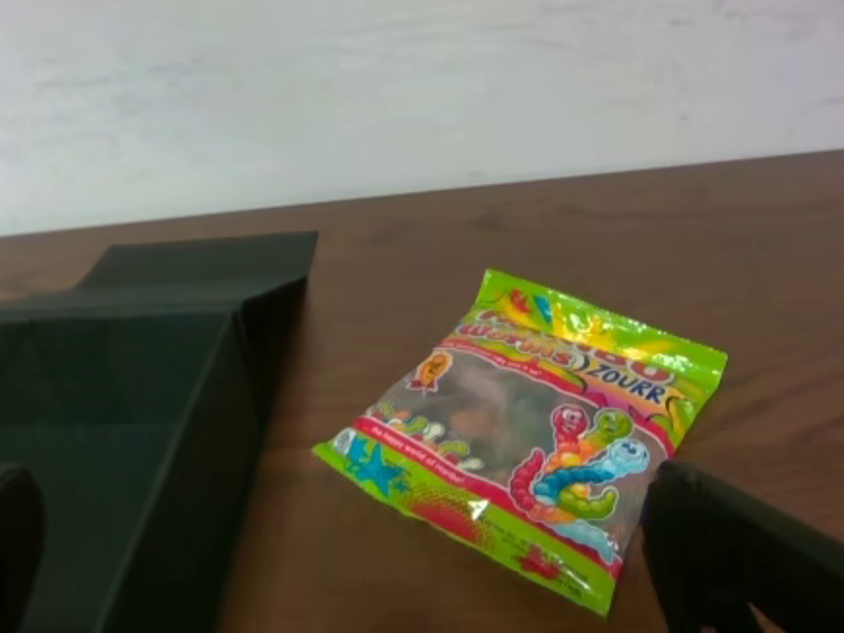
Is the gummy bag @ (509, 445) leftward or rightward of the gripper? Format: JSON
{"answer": "right"}
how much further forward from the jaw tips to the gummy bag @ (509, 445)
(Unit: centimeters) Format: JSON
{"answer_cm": 16}
